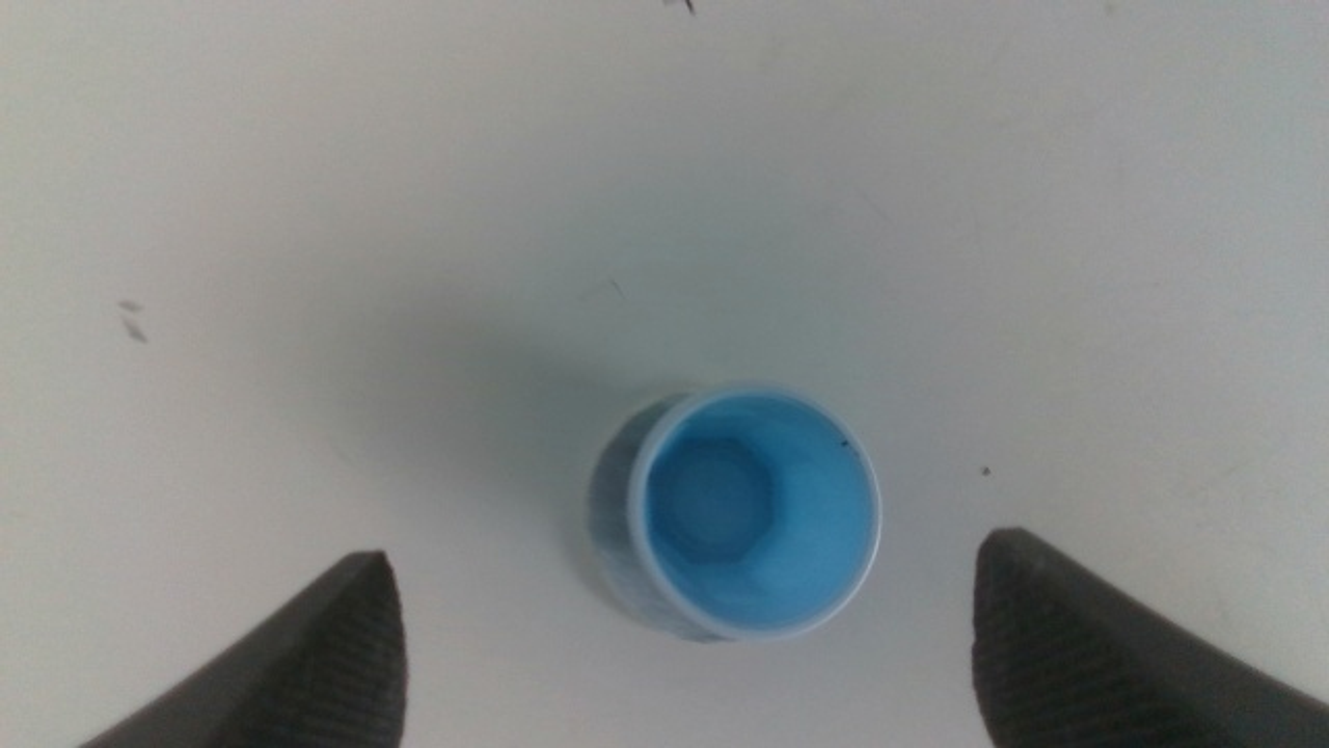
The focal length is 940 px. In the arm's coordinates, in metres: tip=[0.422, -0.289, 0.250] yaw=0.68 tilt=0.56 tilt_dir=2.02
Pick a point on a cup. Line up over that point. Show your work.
Cup: pixel (731, 516)
Going straight down, the gripper lands at: (604, 559)
Error right in the picture: about 0.046 m
Error up in the picture: about 0.012 m
Picture right, in the arm's axes = (cos(yaw), sin(yaw)) = (cos(0.68), sin(0.68)) = (0.778, 0.629)
Picture up, in the arm's axes = (-sin(yaw), cos(yaw)) = (-0.629, 0.778)
Move = error right * picture right + error up * picture up = 0.046 * (0.778, 0.629) + 0.012 * (-0.629, 0.778) = (0.028, 0.038) m
Goal = tip + move = (0.422, -0.289) + (0.028, 0.038) = (0.450, -0.251) m
Distance to move = sqrt(0.028^2 + 0.038^2) = 0.047 m
Lined up before moving (within 0.02 m)? 0.047 >= 0.02, so no
